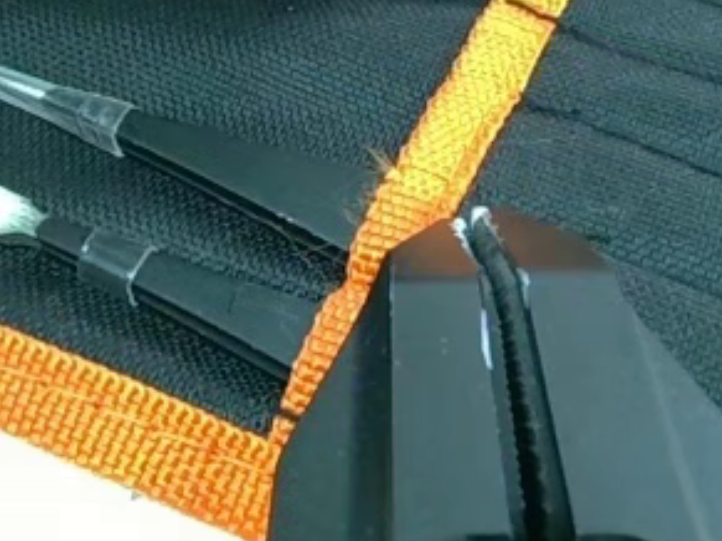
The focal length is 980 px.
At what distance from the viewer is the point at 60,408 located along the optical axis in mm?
105

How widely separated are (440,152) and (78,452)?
0.053 meters

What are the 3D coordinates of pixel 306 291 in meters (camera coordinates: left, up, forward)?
(0.006, -0.002, 0.109)

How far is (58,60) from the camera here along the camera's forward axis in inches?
4.88

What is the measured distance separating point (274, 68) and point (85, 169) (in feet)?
0.087

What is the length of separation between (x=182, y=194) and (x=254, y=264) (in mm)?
13

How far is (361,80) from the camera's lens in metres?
0.123

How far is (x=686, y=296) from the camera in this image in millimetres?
106

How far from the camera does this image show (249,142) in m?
0.116

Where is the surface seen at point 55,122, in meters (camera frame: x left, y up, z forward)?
(0.038, 0.019, 0.120)

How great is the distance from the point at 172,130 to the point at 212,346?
1.10 inches

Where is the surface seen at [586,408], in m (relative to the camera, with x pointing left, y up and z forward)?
(-0.015, -0.009, 0.066)

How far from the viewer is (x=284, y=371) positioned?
0.103 metres

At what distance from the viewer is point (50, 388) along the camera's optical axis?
10.6 centimetres

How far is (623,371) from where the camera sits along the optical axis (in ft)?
0.227

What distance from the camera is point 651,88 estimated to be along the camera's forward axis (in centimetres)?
12.0

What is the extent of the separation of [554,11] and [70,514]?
3.37 inches

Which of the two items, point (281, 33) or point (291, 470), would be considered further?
point (281, 33)

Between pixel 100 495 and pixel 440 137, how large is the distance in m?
0.056

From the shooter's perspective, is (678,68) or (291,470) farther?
(678,68)
